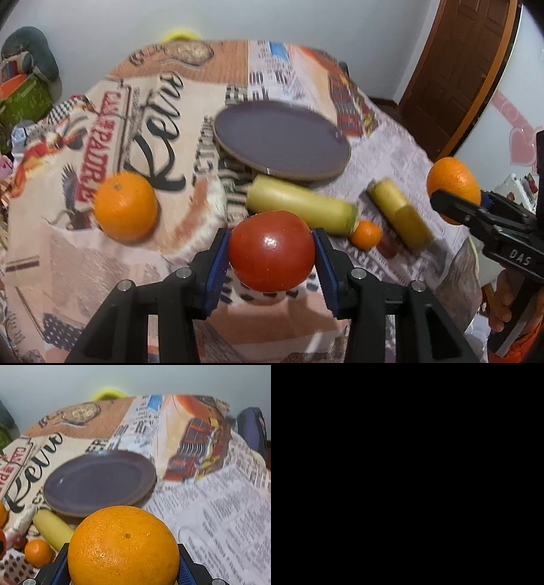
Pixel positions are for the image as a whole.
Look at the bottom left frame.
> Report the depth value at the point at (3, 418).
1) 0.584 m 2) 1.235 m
2)
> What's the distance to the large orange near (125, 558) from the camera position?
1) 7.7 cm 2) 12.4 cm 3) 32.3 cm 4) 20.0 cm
1)
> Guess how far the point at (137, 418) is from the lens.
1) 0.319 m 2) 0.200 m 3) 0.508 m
3)
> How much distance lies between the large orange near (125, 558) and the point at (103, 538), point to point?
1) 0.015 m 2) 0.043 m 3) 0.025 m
1)
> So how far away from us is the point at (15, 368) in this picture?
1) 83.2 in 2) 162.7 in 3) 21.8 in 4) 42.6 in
4)
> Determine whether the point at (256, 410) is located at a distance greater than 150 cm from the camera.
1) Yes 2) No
2)
